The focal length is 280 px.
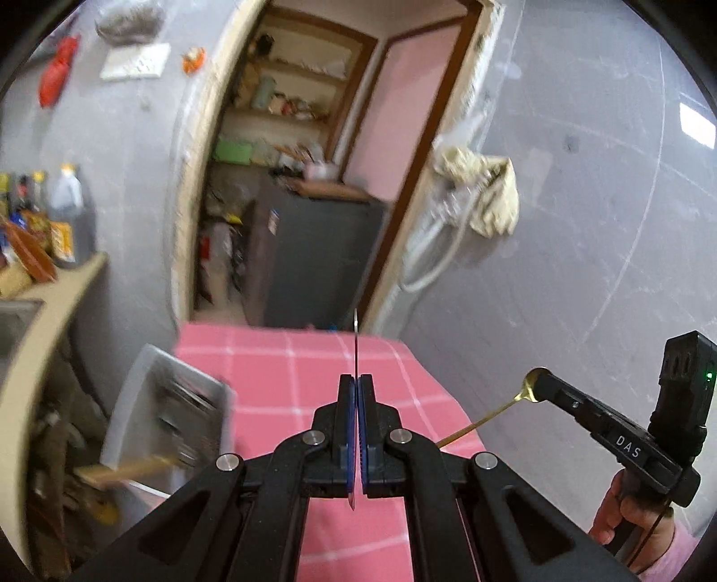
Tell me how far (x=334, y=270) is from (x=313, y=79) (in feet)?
4.797

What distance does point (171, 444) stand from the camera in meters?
0.182

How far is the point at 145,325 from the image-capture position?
0.675m

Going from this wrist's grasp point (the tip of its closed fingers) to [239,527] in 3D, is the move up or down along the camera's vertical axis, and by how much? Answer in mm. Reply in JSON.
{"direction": "down", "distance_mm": 21}

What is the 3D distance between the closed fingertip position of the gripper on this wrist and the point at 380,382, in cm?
35.7

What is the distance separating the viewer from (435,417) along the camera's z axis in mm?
435

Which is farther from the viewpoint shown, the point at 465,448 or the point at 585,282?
the point at 585,282

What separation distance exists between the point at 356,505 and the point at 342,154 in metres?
1.921

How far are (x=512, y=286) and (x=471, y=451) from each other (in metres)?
0.515

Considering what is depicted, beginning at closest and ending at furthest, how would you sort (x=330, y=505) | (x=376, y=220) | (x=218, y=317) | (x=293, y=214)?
(x=330, y=505) < (x=293, y=214) < (x=376, y=220) < (x=218, y=317)

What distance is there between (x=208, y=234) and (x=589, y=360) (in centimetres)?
180.5

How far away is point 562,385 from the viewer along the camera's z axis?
0.166 metres

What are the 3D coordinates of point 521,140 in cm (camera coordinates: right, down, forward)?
(52.1, -53.6, 61.9)

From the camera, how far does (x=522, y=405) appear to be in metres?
0.655

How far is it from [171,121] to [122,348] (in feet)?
2.285

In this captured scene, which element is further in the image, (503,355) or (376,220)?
(376,220)

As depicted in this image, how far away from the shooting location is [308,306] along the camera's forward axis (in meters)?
1.373

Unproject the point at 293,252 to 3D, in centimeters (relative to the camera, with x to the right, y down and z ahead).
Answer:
(-26.2, -25.9, 116.3)

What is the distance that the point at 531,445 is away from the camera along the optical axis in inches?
23.85

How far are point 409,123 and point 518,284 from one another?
97.3cm

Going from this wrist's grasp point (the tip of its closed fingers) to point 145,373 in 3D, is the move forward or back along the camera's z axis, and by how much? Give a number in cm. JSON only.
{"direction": "forward", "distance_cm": 3.6}

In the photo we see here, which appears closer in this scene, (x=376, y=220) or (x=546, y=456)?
(x=546, y=456)

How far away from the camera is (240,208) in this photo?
1.698 meters

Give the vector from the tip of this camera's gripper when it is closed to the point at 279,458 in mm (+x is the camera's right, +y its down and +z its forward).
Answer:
(-22, 8, -60)

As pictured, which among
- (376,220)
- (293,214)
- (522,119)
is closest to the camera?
(522,119)

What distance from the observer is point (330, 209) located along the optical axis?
3.688ft

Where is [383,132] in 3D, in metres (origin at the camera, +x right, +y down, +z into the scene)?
(0.165, -1.004, 1.307)
